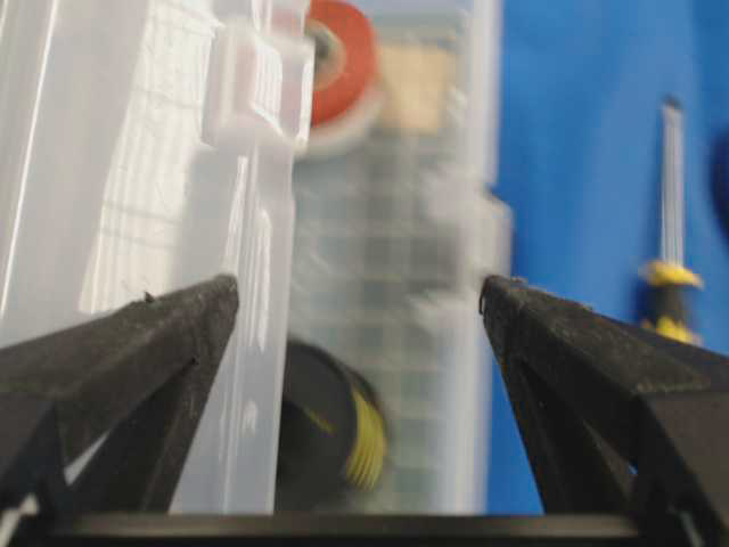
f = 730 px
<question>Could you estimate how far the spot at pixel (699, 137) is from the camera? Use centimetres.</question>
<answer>37.9</answer>
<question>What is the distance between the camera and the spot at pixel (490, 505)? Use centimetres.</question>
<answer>34.4</answer>
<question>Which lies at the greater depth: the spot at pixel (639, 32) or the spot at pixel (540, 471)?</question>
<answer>spot at pixel (639, 32)</answer>
